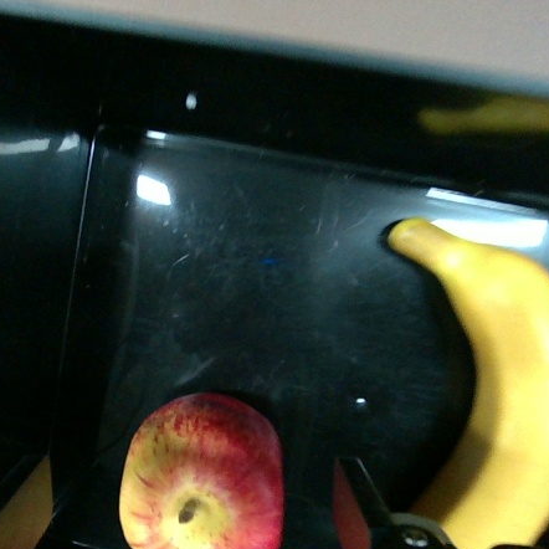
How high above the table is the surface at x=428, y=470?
0.000 metres.
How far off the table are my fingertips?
0.078 metres.
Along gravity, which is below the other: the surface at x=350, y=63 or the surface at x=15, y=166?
The surface at x=15, y=166.
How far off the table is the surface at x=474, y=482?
0.039 metres.
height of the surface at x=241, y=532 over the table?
0.069 metres.
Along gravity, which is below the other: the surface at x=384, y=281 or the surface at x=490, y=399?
The surface at x=384, y=281.
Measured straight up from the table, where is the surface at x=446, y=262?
0.029 metres.
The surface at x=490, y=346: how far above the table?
0.035 metres.
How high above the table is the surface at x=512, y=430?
0.044 metres.
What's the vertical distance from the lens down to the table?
0.230 metres.
